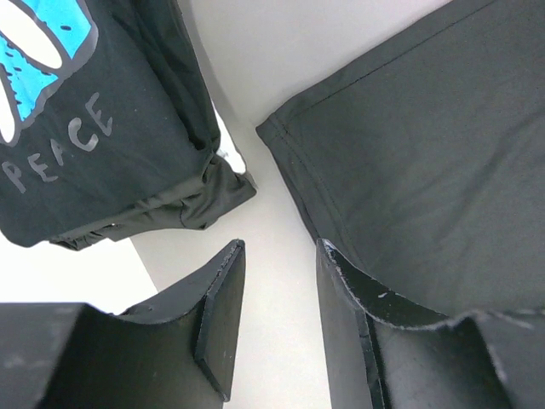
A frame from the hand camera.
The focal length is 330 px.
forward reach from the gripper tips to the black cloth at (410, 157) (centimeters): 9.5
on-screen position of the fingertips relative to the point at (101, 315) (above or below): above
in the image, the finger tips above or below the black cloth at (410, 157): below
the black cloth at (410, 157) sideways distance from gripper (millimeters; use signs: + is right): +92
